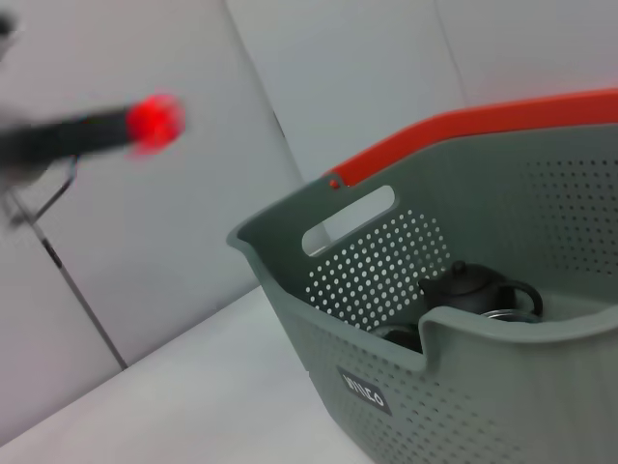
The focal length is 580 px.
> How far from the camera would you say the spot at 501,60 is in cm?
Around 51.5 centimetres.
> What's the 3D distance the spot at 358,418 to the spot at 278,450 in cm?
Around 14.7 centimetres.
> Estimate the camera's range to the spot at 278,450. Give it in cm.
Around 54.1 centimetres.
